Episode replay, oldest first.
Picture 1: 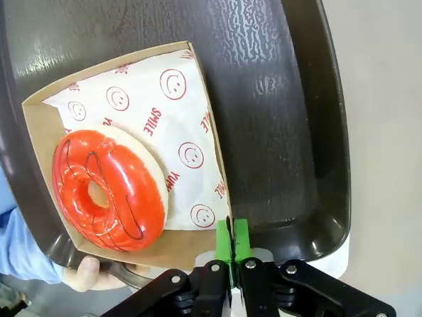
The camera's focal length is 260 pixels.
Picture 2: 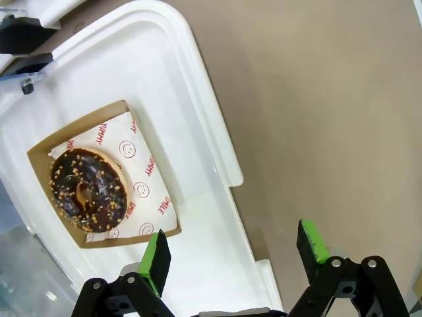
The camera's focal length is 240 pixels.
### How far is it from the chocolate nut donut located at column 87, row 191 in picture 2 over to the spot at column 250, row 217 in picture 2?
~17.6 cm

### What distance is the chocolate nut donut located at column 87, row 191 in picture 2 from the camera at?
~22.9 cm

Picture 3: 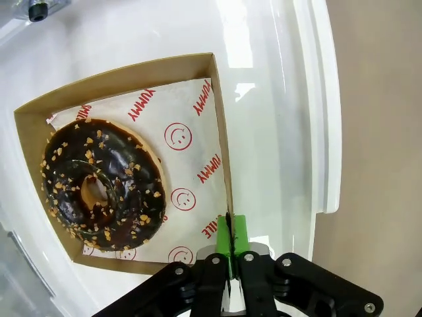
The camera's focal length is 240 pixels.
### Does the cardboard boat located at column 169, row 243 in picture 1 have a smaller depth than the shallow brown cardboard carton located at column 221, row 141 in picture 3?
No

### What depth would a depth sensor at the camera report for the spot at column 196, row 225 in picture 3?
~16.6 cm

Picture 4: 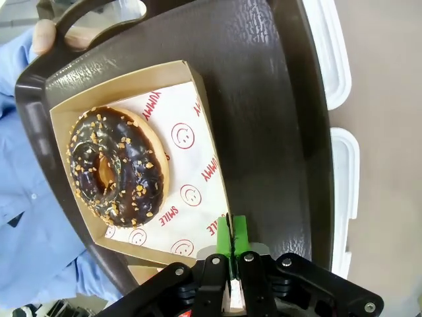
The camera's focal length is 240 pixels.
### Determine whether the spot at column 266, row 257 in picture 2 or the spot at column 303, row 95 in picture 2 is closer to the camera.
The spot at column 303, row 95 in picture 2

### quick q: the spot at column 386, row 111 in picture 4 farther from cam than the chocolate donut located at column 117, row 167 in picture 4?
Yes

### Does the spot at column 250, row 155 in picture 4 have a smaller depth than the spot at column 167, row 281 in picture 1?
No

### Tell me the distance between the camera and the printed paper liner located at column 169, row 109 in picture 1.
~15.5 cm

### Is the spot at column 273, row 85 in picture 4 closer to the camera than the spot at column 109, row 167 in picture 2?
Yes

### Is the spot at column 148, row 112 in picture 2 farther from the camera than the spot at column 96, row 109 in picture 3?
Yes

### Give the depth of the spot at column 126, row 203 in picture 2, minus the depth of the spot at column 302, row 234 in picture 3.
6.3 cm

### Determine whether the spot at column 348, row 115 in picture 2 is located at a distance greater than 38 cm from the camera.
No

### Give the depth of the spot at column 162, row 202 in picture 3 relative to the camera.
~14.1 cm

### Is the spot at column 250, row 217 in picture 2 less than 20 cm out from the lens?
No

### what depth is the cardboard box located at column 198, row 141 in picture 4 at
~14.4 cm

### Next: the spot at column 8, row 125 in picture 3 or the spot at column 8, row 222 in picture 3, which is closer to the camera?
The spot at column 8, row 125 in picture 3

